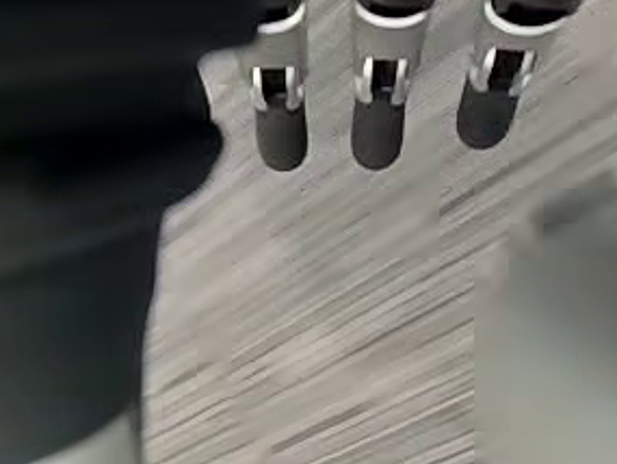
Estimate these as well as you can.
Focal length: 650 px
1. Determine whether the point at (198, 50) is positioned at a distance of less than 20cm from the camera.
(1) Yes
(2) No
(1) Yes
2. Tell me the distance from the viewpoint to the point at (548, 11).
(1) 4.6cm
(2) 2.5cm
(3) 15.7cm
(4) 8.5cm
(3) 15.7cm
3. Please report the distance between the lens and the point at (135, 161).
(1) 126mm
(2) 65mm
(2) 65mm
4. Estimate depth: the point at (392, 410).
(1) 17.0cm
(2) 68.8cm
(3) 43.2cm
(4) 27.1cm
(2) 68.8cm
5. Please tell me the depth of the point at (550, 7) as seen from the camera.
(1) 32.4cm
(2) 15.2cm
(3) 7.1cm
(2) 15.2cm
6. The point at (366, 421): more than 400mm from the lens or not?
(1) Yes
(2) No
(1) Yes
